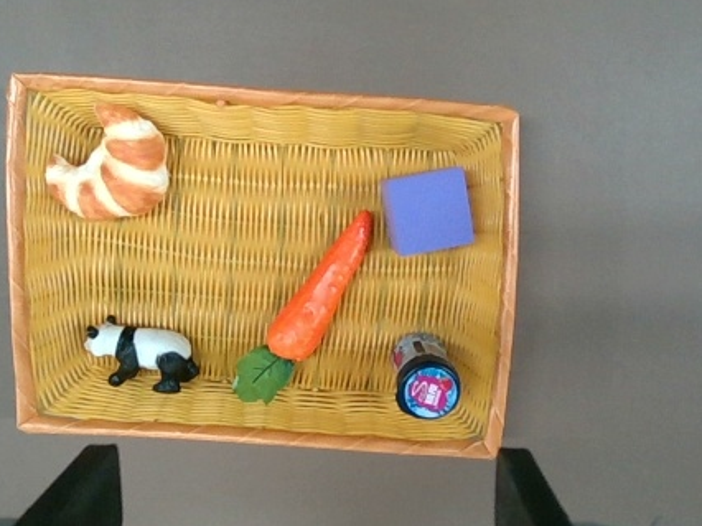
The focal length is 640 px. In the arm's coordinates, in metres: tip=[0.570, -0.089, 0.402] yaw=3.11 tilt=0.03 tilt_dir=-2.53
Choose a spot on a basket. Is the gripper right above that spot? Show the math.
Basket: pixel (274, 170)
Where the gripper would land: (327, 287)
Gap right in the picture: about -0.044 m
Gap up in the picture: about 0.099 m
Picture right, in the arm's axes = (cos(yaw), sin(yaw)) = (cos(3.11), sin(3.11)) = (-1.000, 0.032)
Picture up, in the arm's axes = (-sin(yaw), cos(yaw)) = (-0.032, -1.000)
Move = gap right * picture right + gap up * picture up = -0.044 * (-1.000, 0.032) + 0.099 * (-0.032, -1.000) = (0.041, -0.100) m
Goal = tip + move = (0.570, -0.089) + (0.041, -0.100) = (0.611, -0.189) m
Distance to move = sqrt(0.041^2 + (-0.100)^2) = 0.108 m
Lined up (within 0.02 m)? 0.108 >= 0.02, so no
